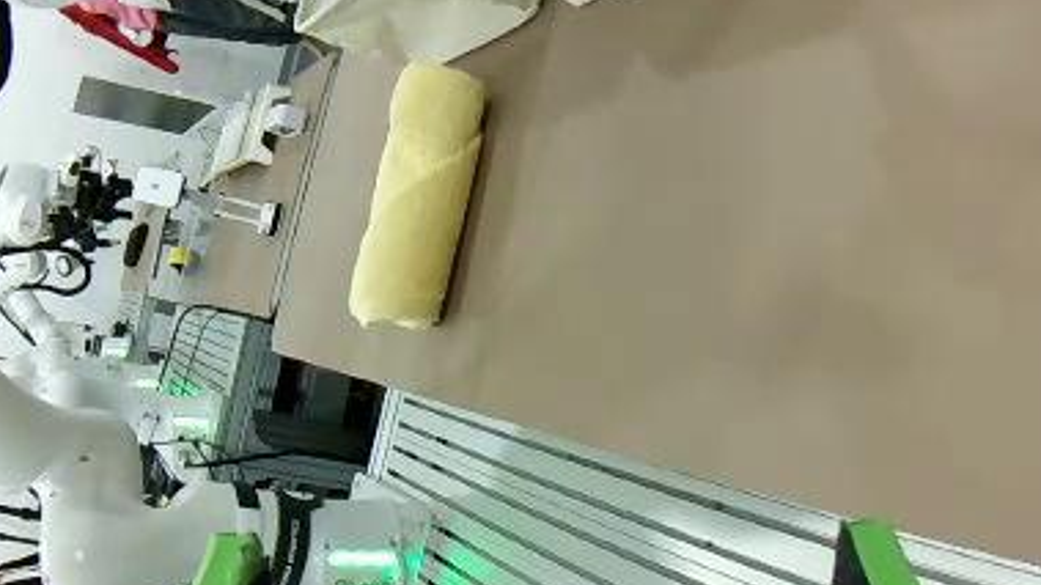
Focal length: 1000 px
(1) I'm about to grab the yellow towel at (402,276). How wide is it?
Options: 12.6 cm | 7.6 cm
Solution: 7.6 cm
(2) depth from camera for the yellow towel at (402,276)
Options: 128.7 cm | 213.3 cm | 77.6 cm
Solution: 77.6 cm
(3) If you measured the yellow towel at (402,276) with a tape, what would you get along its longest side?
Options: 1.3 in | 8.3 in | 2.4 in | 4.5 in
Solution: 8.3 in
